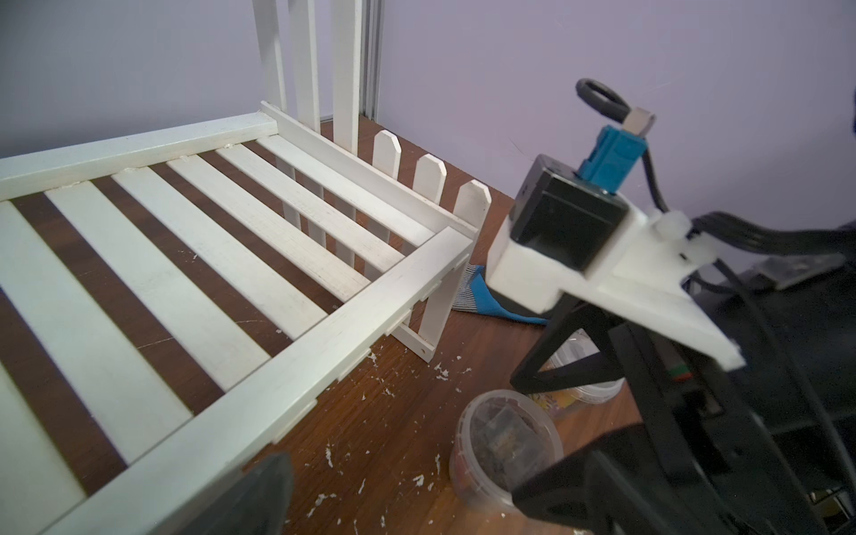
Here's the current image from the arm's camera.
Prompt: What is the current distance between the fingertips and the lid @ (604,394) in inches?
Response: I'd put it at 8.1 in.

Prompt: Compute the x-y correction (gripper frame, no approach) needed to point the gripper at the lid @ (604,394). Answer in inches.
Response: It's 5.6 in to the right and 3.6 in down in the gripper's frame.

